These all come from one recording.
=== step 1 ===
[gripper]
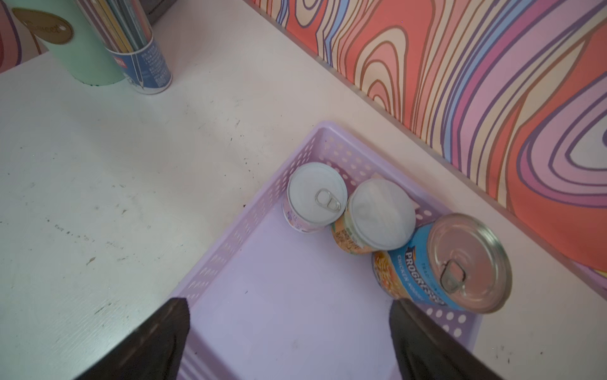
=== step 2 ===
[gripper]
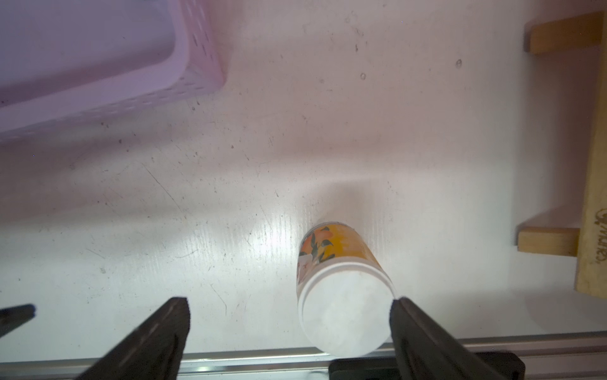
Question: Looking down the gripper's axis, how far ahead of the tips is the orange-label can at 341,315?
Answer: 3 centimeters

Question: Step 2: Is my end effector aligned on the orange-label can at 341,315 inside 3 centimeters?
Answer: no

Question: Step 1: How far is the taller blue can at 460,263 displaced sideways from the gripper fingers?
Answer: right by 16 centimeters

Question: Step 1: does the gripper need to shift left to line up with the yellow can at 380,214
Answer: no

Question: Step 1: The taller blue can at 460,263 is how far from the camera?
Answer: 21 centimeters

